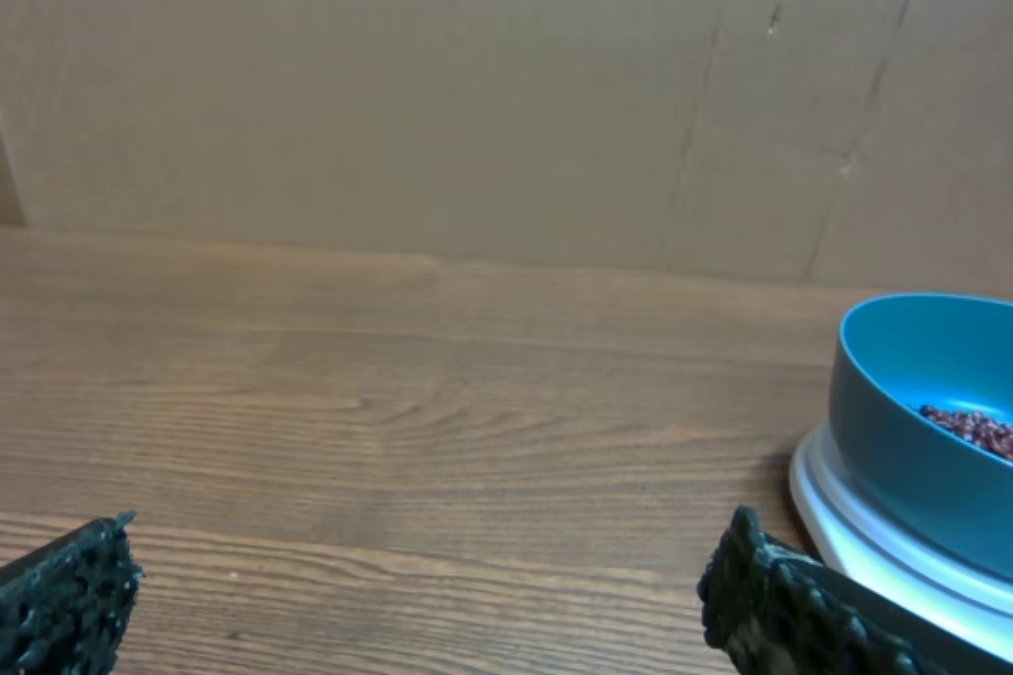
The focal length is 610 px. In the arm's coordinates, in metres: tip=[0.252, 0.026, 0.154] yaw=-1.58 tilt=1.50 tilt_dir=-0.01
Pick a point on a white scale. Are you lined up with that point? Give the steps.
White scale: at (980, 606)
Going straight down, the gripper lands: below the image
Error right in the image ~ 0.236 m
Error up in the image ~ 0.097 m
Image right, in the arm's axes = (cos(yaw), sin(yaw)) = (cos(-1.58), sin(-1.58)) = (-0.009, -1.000)
Image up, in the arm's axes = (-sin(yaw), cos(yaw)) = (1.000, -0.009)
Move = error right * image right + error up * image up = 0.236 * (-0.009, -1.000) + 0.097 * (1.000, -0.009) = (0.095, -0.237) m
Goal = tip + move = (0.252, 0.026) + (0.095, -0.237) = (0.347, -0.211) m
Length of the move = sqrt(0.095**2 + (-0.237)**2) = 0.255 m
Lined up (within 0.02 m)? 0.255 >= 0.02, so no
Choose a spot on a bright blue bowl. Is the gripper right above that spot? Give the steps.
Bright blue bowl: at (933, 347)
Going straight down, the gripper lands: below the image
Error right in the image ~ 0.284 m
Error up in the image ~ 0.225 m
Image right, in the arm's axes = (cos(yaw), sin(yaw)) = (cos(-1.58), sin(-1.58)) = (-0.009, -1.000)
Image up, in the arm's axes = (-sin(yaw), cos(yaw)) = (1.000, -0.009)
Move = error right * image right + error up * image up = 0.284 * (-0.009, -1.000) + 0.225 * (1.000, -0.009) = (0.222, -0.286) m
Goal = tip + move = (0.252, 0.026) + (0.222, -0.286) = (0.474, -0.260) m
Length of the move = sqrt(0.222**2 + (-0.286)**2) = 0.362 m
Lined up (within 0.02 m)? 0.362 >= 0.02, so no
